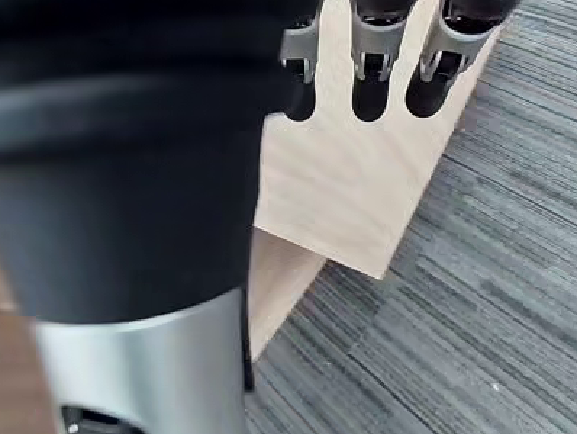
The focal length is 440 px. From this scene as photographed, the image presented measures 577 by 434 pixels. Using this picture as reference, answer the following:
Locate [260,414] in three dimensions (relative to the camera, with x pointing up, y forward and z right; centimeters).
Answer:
(-31.4, 69.6, -4.4)

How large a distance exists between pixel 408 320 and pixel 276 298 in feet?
0.65

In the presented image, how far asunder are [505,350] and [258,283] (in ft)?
1.15

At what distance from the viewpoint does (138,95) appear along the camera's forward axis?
0.163 feet

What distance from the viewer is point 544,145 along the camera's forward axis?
580mm

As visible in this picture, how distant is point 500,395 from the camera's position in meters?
0.54

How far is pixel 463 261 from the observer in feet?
1.96

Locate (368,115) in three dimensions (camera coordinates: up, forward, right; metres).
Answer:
(0.045, 0.193, 0.036)

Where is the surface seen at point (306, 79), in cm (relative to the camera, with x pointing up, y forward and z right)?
(4.6, 14.5, 0.6)

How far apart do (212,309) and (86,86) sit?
34mm

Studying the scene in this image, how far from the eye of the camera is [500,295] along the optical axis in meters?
0.56

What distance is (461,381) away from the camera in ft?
1.85

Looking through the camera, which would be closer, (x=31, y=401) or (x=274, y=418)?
(x=31, y=401)

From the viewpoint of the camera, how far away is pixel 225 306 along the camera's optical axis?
6.7 centimetres

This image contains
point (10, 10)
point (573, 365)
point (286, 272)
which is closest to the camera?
point (10, 10)

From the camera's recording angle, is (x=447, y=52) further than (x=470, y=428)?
No

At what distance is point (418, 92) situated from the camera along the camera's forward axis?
162 mm

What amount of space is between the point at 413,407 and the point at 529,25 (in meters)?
0.57

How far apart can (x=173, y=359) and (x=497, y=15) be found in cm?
10.4

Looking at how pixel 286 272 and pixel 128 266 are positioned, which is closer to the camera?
pixel 128 266

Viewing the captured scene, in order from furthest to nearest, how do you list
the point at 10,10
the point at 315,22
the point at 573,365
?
1. the point at 573,365
2. the point at 315,22
3. the point at 10,10

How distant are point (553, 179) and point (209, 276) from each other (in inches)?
24.46

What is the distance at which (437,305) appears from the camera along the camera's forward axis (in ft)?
1.97
